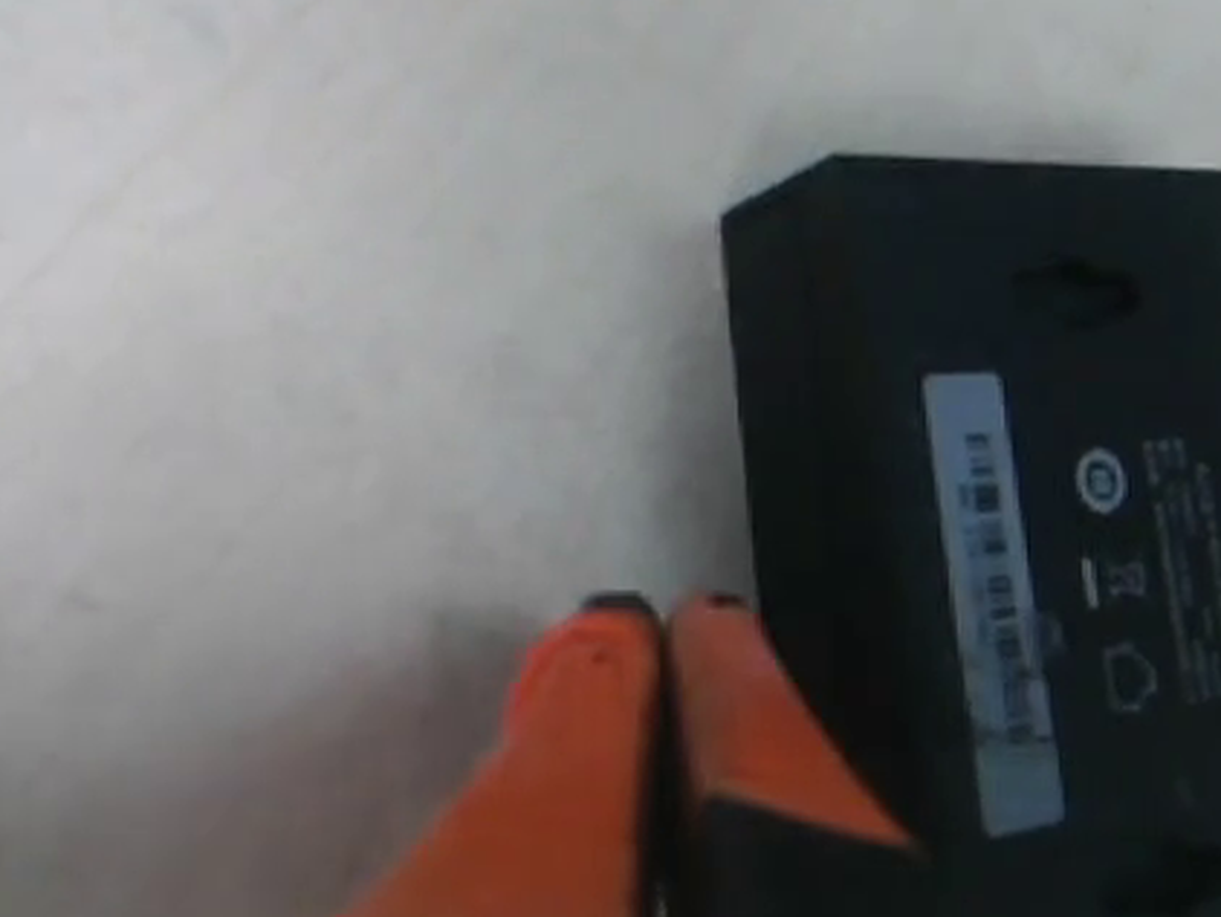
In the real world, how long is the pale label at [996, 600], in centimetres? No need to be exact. 4
